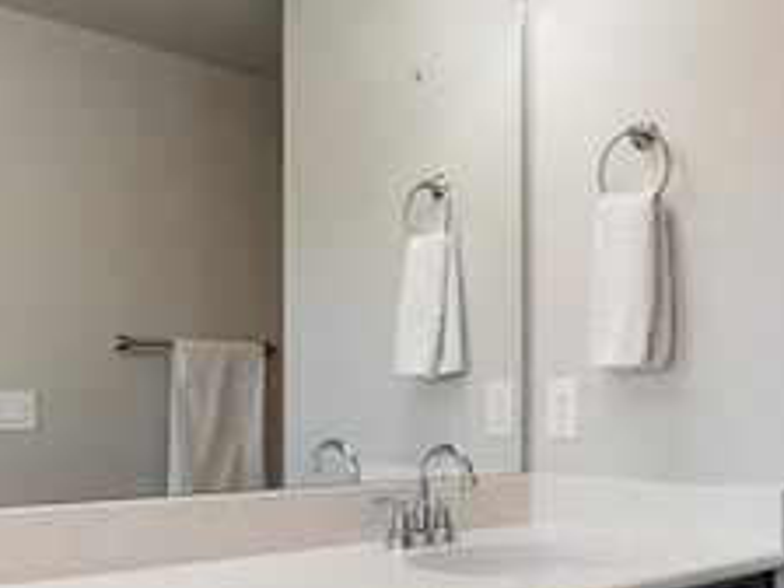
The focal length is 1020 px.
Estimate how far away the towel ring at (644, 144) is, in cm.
194.6
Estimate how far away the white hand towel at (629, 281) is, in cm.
189.3
